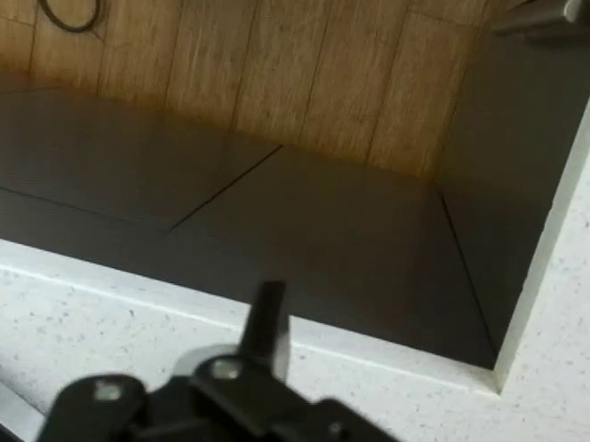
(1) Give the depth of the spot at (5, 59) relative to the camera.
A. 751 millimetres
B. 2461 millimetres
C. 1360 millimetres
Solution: C. 1360 millimetres
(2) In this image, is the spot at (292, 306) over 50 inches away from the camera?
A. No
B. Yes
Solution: A. No
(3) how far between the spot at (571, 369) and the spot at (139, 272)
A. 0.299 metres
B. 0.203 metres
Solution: A. 0.299 metres
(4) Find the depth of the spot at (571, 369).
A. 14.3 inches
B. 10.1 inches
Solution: A. 14.3 inches
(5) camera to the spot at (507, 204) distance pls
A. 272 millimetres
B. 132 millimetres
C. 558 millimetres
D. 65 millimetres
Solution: C. 558 millimetres
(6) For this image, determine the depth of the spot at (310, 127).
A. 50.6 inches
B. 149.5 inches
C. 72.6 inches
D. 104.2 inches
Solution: A. 50.6 inches
